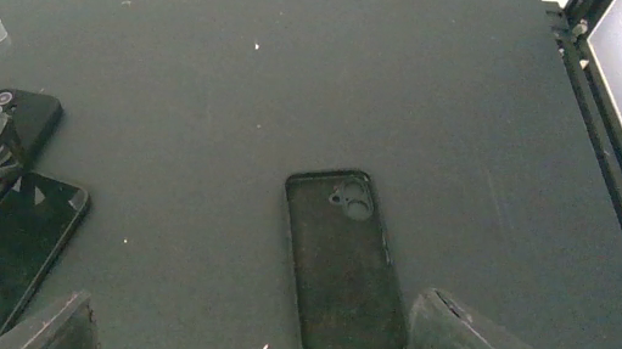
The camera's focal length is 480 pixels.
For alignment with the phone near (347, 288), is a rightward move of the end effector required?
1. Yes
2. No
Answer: 1
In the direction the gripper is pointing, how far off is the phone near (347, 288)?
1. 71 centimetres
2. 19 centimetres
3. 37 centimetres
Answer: 2
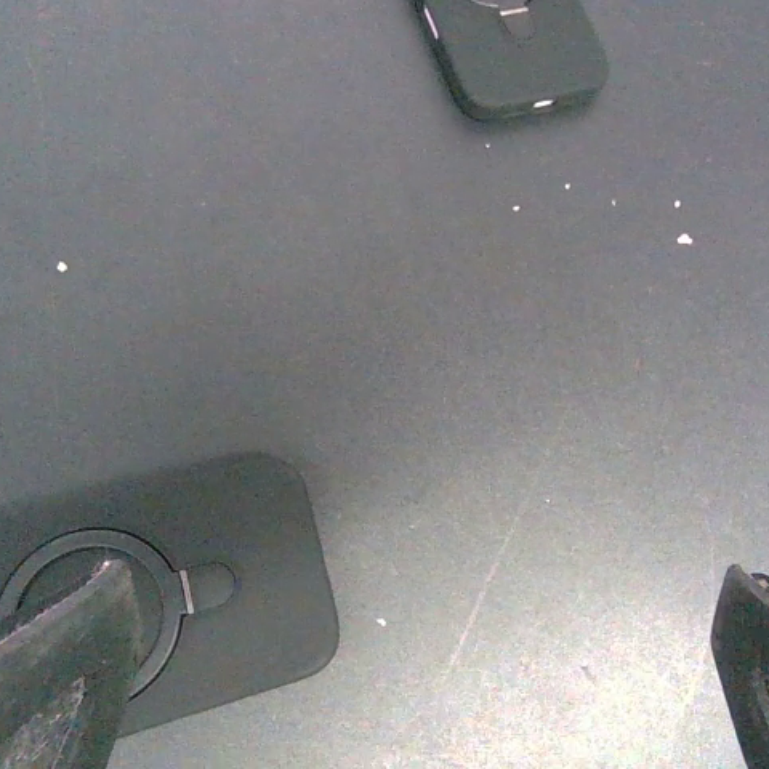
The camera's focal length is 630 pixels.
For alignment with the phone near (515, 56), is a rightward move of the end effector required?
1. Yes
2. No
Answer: 1
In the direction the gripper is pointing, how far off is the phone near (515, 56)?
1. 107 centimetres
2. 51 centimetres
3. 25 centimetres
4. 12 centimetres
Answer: 3
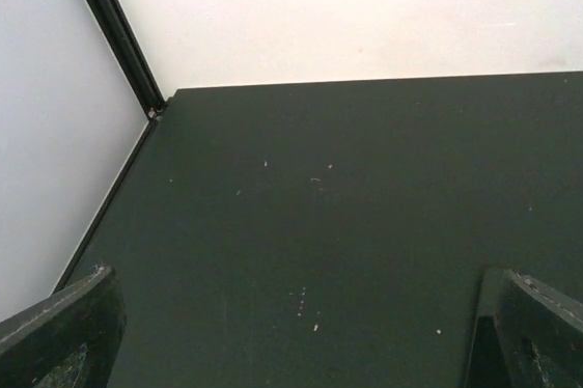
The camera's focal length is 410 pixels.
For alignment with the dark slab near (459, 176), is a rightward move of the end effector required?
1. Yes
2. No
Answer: 1
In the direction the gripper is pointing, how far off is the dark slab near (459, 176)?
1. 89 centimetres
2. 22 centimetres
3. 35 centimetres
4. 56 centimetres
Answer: 3
